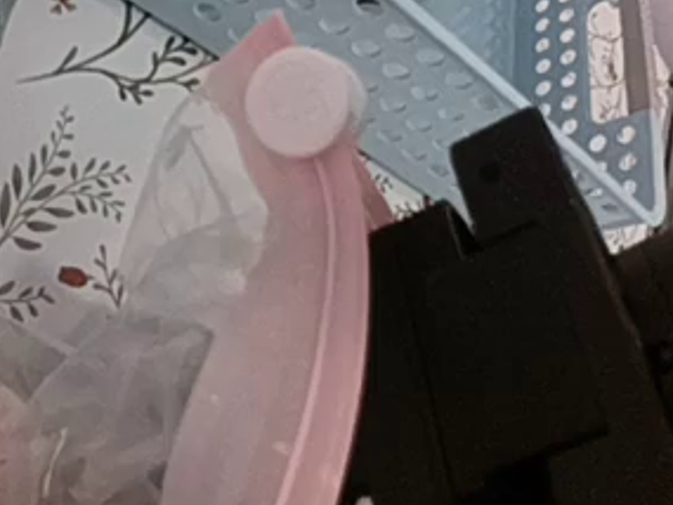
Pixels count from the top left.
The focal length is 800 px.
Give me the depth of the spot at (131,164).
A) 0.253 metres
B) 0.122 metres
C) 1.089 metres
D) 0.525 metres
A
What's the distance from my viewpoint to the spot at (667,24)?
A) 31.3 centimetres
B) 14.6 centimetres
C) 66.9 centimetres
C
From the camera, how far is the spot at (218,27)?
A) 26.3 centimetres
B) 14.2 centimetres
A
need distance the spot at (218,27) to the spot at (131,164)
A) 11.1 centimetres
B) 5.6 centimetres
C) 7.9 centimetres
B
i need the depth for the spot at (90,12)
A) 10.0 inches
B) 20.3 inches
A
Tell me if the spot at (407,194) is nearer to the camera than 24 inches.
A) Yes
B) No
A
